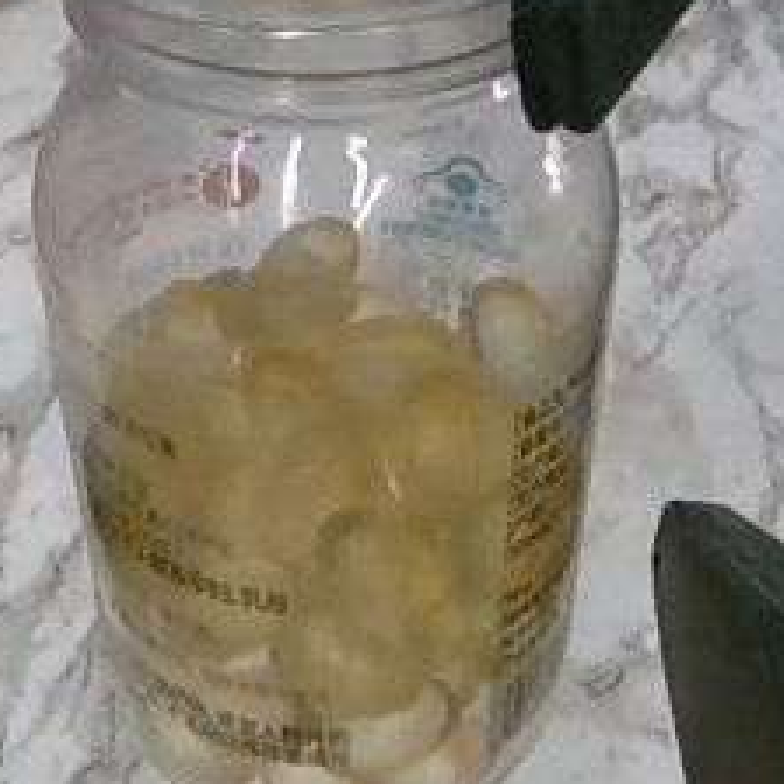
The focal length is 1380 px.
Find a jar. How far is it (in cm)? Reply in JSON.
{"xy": [323, 274], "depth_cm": 9.8}
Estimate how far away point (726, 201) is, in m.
0.497
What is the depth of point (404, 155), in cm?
9.6
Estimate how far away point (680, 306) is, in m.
0.460
